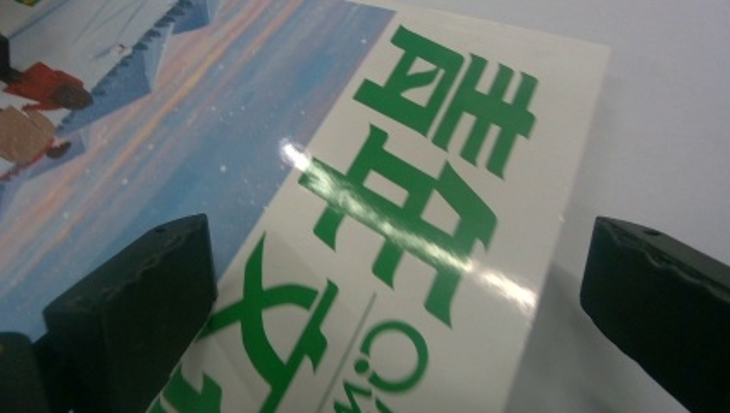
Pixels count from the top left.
If I'm looking through this camera, how far away is pixel column 303, row 69?
A) 13cm
B) 43cm
C) 20cm
D) 29cm
-> A)
Less than 22cm from the camera: is that where pixel column 116, row 159 is?
A) No
B) Yes
-> B)
does pixel column 486, row 234 exceed 6cm in distance from the camera
A) Yes
B) No
-> A)
Need depth of pixel column 446, row 205 from the camera.
A) 6cm
B) 9cm
-> B)
Give me the range from the camera to pixel column 305, row 255.
A) 15cm
B) 3cm
C) 9cm
D) 6cm
-> C)
